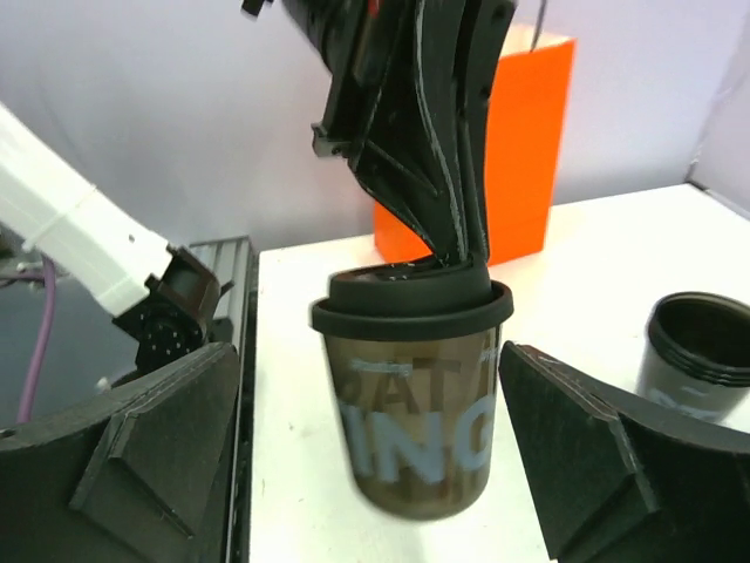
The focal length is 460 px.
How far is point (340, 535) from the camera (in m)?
0.36
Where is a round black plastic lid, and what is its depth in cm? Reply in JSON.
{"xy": [423, 299], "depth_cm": 17.3}
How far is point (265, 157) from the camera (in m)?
0.66
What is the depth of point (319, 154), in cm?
23.9
